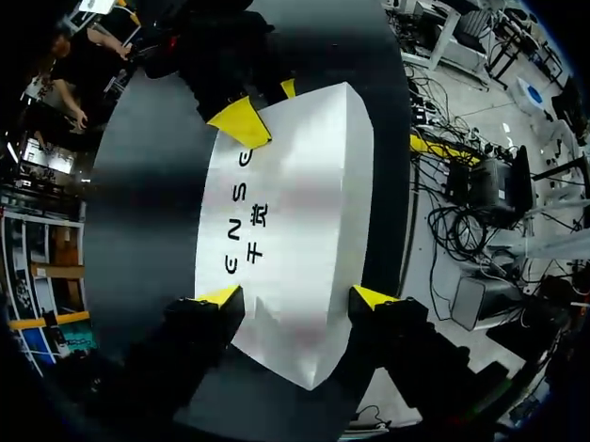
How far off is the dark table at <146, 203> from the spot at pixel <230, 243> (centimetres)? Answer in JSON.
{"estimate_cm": 21.4}
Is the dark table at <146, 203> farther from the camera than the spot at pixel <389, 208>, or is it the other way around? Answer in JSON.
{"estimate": "dark table at <146, 203>"}
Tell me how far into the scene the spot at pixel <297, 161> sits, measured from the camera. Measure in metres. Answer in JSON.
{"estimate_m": 0.108}
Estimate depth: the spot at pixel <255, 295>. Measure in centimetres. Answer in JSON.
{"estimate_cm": 11.3}
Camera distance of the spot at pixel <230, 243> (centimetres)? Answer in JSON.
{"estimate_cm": 13.5}
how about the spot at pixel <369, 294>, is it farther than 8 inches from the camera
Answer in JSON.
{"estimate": false}
